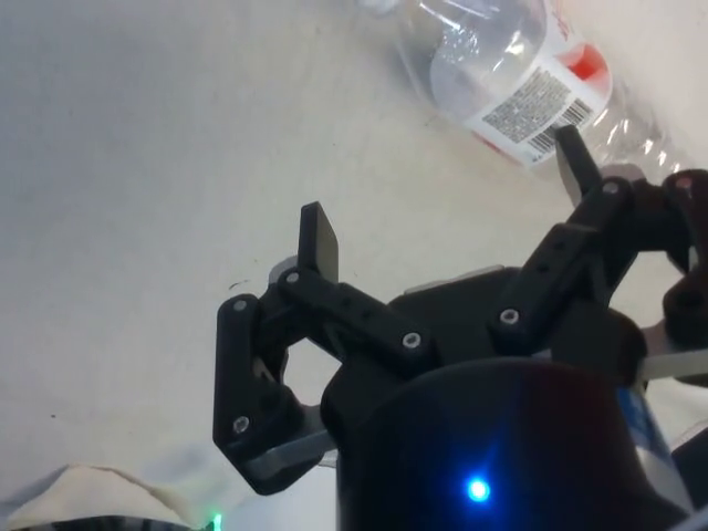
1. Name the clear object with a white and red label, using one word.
Bottle
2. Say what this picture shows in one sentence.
A black robotic gripper with a glowing blue light is open above a pale surface, with a clear plastic bottle lying near the top right.
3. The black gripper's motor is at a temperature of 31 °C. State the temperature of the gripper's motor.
31 °C
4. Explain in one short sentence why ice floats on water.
Ice floats because it is less dense than liquid water.
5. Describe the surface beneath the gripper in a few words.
A plain, off-white surface
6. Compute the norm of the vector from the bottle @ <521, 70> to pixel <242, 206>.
Roughly 7.2 in.
